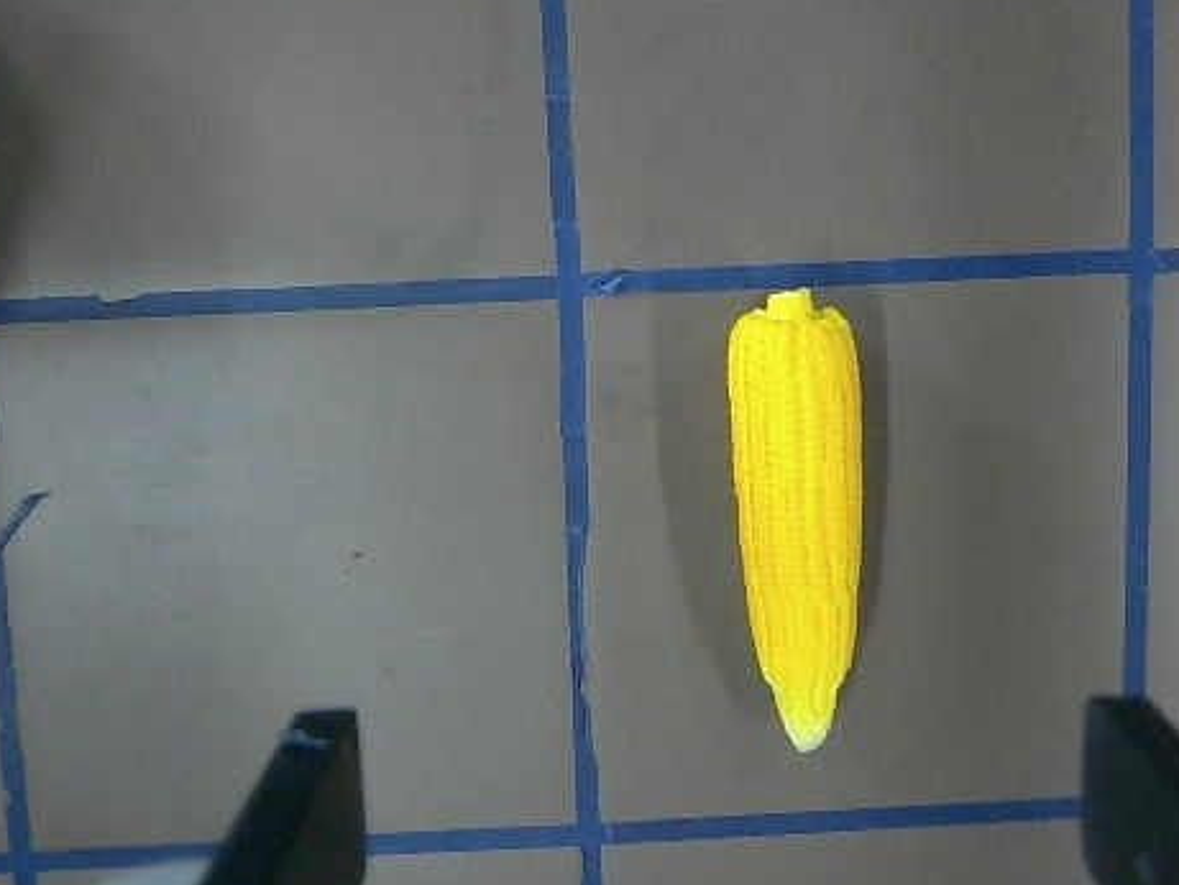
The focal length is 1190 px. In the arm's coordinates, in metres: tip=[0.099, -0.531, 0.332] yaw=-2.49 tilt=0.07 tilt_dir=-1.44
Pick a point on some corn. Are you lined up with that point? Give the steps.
Corn: pixel (799, 515)
Spot straight below the gripper: (637, 406)
Offset right in the image ~ 0.060 m
Offset up in the image ~ -0.038 m
Image right, in the arm's axes = (cos(yaw), sin(yaw)) = (cos(-2.49), sin(-2.49)) = (-0.795, -0.606)
Image up, in the arm's axes = (-sin(yaw), cos(yaw)) = (0.606, -0.795)
Move = offset right * image right + offset up * image up = 0.060 * (-0.795, -0.606) + (-0.038) * (0.606, -0.795) = (-0.071, -0.006) m
Goal = tip + move = (0.099, -0.531) + (-0.071, -0.006) = (0.028, -0.537) m
Distance to move = sqrt((-0.071)**2 + (-0.006)**2) = 0.071 m
Lined up (within 0.02 m)? 0.071 >= 0.02, so no
